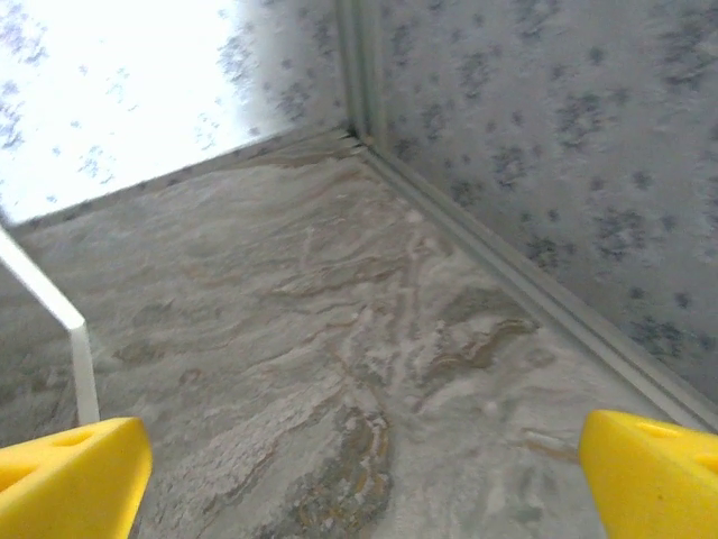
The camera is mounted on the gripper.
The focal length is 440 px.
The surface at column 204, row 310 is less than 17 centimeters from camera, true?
No
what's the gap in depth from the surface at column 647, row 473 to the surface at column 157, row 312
Approximately 27.8 centimeters
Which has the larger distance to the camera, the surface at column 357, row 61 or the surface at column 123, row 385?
The surface at column 357, row 61
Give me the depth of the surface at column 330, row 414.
Approximately 27.5 centimeters
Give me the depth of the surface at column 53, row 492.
Approximately 6.7 centimeters
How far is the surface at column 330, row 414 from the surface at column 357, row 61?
Approximately 42.0 centimeters
